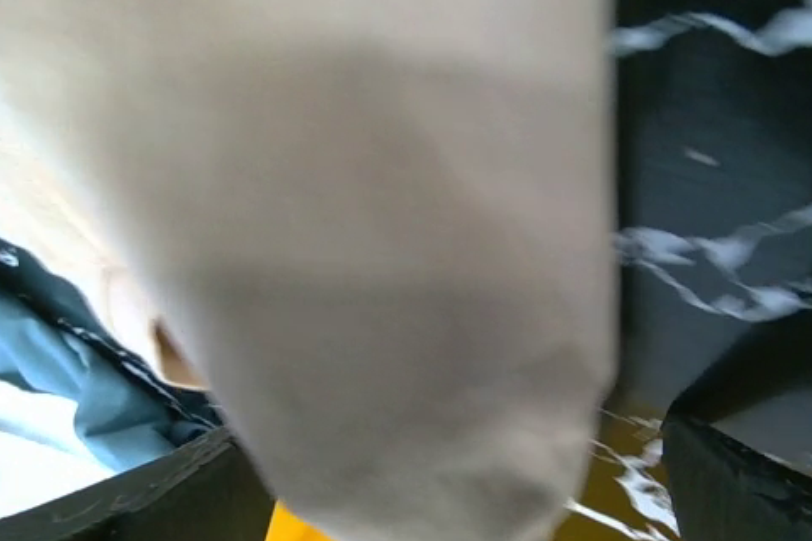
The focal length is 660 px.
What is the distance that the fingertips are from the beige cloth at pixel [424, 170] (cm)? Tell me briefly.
6.6 cm, roughly.
